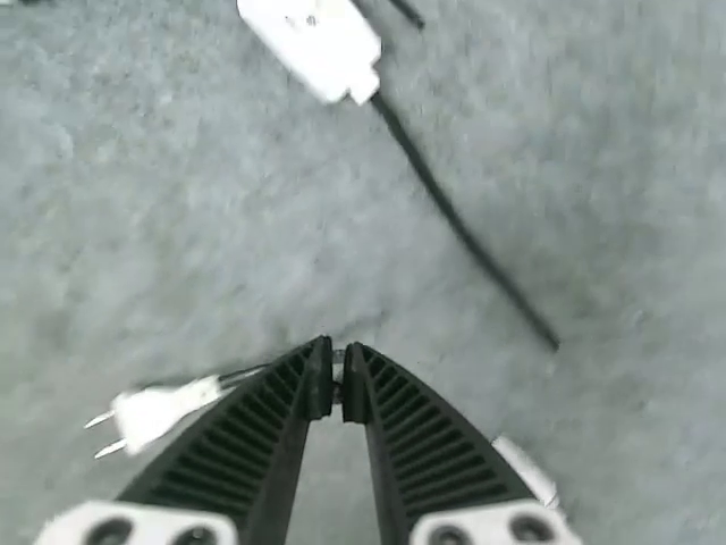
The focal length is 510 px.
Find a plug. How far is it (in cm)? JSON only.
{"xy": [146, 414], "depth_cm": 21.1}
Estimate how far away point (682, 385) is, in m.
0.252
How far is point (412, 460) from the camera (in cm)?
9.1
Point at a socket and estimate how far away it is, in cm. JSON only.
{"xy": [312, 44], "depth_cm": 18.7}
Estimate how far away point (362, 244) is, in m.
0.217
